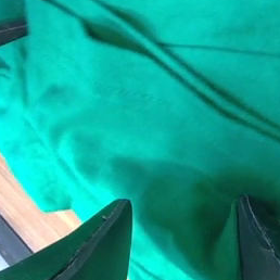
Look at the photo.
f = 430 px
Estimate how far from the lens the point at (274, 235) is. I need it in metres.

The camera is separated from the point at (274, 235) by 0.101 metres.

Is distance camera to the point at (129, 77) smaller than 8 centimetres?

no

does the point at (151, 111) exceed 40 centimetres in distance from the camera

no

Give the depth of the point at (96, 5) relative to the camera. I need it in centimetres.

Along the camera's viewing axis, the point at (96, 5) is 15.8 centimetres out.

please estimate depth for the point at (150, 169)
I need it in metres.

The estimated depth of the point at (150, 169) from the camera is 0.170 metres.

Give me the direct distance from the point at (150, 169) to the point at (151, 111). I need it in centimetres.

A string stretched from the point at (150, 169) to the point at (151, 111) would measure 2.6 centimetres.

